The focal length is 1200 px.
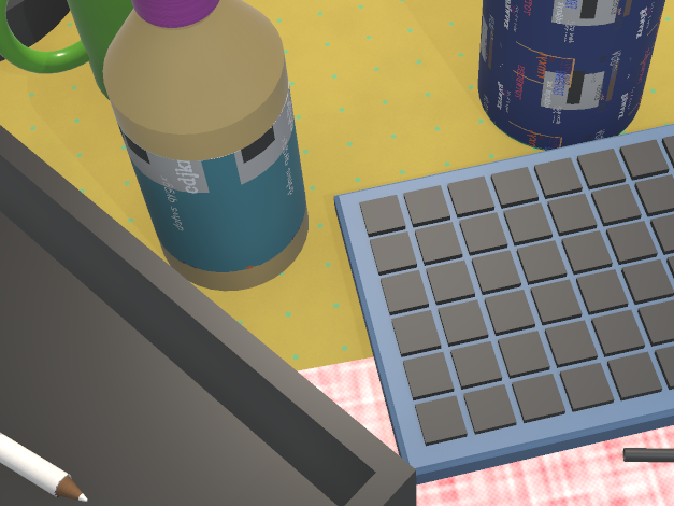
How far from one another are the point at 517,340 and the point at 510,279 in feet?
0.091

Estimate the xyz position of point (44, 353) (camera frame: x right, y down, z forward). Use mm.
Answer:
(-119, 41, 488)

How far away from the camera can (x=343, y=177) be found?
52.9 cm

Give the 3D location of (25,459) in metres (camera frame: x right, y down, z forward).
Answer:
(-0.118, 0.078, 0.454)

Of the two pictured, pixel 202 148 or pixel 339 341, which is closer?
pixel 202 148

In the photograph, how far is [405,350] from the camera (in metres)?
0.463

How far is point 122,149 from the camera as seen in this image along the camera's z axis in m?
0.545

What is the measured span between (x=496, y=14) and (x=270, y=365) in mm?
179

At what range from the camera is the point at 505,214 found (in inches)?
19.41

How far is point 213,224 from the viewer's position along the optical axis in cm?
45.9

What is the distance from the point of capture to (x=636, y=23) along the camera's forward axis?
0.463 m

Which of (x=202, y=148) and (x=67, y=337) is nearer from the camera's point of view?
(x=202, y=148)

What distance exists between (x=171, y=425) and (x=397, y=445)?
8.9 centimetres

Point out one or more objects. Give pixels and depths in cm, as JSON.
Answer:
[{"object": "bottle", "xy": [210, 134], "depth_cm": 41.2}]

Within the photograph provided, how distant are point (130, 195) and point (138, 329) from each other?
2.82 inches

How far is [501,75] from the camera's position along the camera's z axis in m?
0.504

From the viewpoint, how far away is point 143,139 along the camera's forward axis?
0.422 meters

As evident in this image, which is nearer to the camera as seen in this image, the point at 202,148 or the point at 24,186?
the point at 202,148
